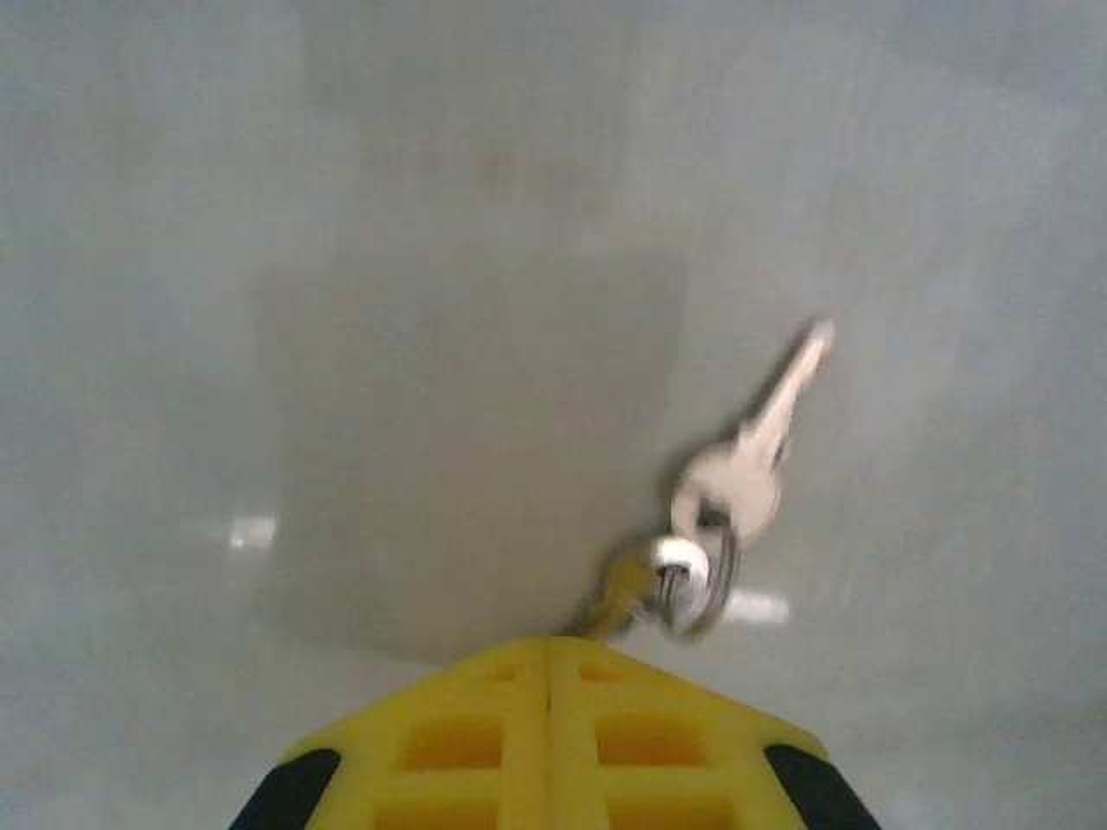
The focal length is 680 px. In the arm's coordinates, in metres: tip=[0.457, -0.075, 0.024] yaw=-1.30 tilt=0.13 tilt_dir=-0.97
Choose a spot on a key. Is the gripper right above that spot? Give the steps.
Key: at (732, 479)
Going straight down, the gripper lands at: (545, 654)
Gap right in the picture ≈ 0.023 m
Gap up in the picture ≈ 0.028 m
Picture right, in the arm's axes = (cos(yaw), sin(yaw)) = (cos(-1.30), sin(-1.30)) = (0.267, -0.964)
Picture up, in the arm's axes = (-sin(yaw), cos(yaw)) = (0.964, 0.267)
Move = gap right × picture right + gap up × picture up = 0.023 × (0.267, -0.964) + 0.028 × (0.964, 0.267) = (0.033, -0.015) m
Goal = tip + move = (0.457, -0.075) + (0.033, -0.015) = (0.490, -0.090) m
Length of the move = √(0.033² + (-0.015)²) = 0.036 m
Lined up (within 0.02 m)? 0.036 ≥ 0.02, so no
